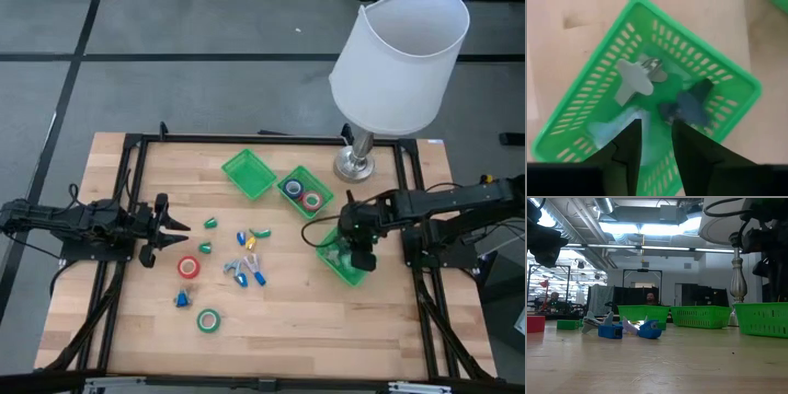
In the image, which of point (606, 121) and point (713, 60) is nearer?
point (713, 60)

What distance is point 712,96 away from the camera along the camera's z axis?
17.2 centimetres

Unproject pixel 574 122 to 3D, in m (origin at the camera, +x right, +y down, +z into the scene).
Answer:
(-0.079, 0.023, 0.161)

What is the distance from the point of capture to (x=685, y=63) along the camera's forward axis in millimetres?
169

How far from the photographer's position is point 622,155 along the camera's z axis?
0.063 meters

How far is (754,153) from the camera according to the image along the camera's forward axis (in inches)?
7.29

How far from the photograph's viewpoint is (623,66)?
0.466ft

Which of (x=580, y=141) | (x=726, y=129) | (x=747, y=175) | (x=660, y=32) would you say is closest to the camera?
(x=747, y=175)

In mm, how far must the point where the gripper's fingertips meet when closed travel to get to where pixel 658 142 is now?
82

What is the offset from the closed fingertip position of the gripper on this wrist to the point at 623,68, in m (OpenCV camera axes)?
(-0.028, -0.043, 0.033)

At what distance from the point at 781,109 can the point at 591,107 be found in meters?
0.186

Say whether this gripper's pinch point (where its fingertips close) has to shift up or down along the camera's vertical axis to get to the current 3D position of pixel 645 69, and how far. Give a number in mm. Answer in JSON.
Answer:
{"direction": "up", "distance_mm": 42}

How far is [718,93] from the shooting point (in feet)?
0.544

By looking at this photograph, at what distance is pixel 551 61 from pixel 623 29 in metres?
0.111

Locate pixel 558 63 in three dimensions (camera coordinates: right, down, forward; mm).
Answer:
(-111, -38, 188)

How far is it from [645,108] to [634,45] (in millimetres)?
64

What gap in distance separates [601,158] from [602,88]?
0.375 feet

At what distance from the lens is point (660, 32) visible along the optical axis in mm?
147

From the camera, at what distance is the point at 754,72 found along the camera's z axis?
7.11 inches

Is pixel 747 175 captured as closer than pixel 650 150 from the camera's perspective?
Yes

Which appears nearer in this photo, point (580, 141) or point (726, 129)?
point (726, 129)

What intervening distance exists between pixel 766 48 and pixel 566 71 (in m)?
0.207

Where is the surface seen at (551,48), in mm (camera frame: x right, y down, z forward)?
(-119, -56, 187)

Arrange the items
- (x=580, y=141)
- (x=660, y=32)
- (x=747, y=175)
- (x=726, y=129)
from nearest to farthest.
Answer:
(x=747, y=175) < (x=726, y=129) < (x=660, y=32) < (x=580, y=141)

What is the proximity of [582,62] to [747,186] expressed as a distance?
0.613 feet

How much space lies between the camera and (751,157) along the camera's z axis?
18.6cm

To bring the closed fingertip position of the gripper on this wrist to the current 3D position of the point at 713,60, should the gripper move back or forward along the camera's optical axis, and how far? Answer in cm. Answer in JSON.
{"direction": "forward", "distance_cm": 2.5}
